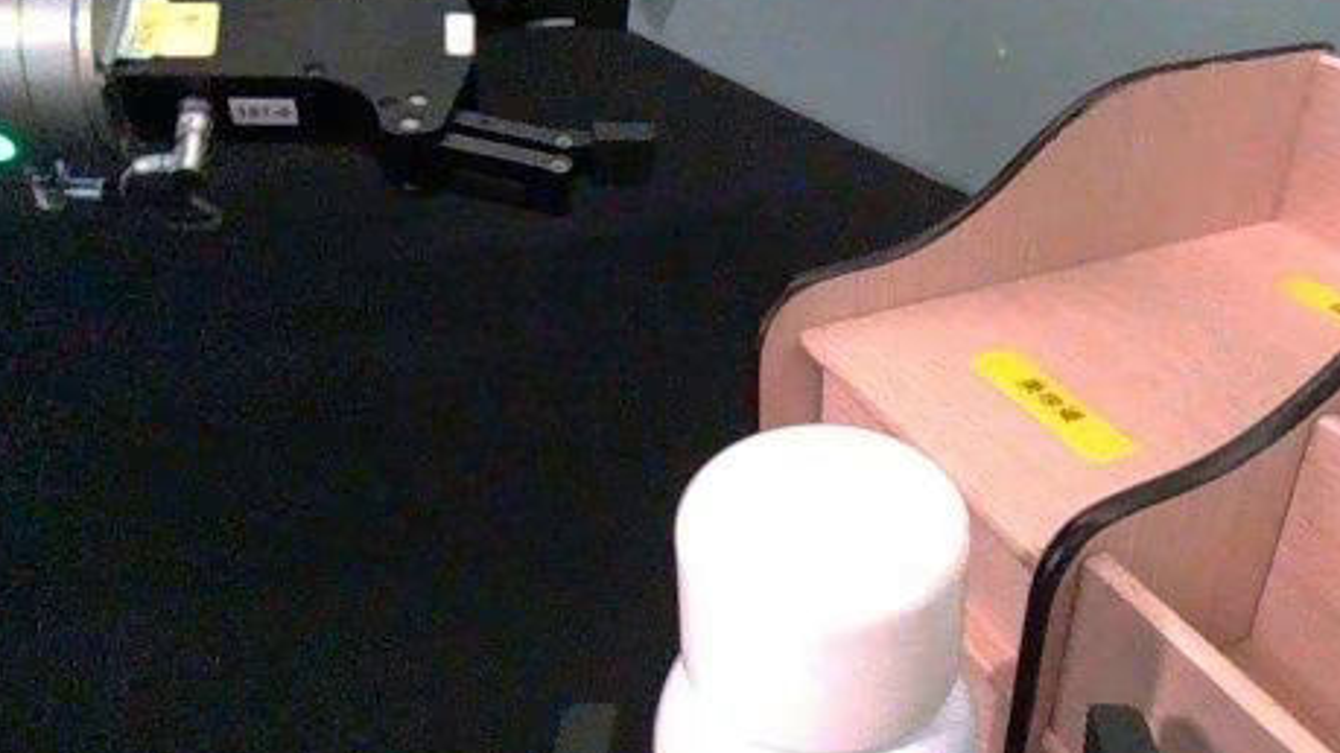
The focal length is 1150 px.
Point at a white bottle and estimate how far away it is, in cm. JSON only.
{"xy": [815, 719], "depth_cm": 13.3}
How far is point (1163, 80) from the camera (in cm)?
31.7
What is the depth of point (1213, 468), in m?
0.22
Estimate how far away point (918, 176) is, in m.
0.62
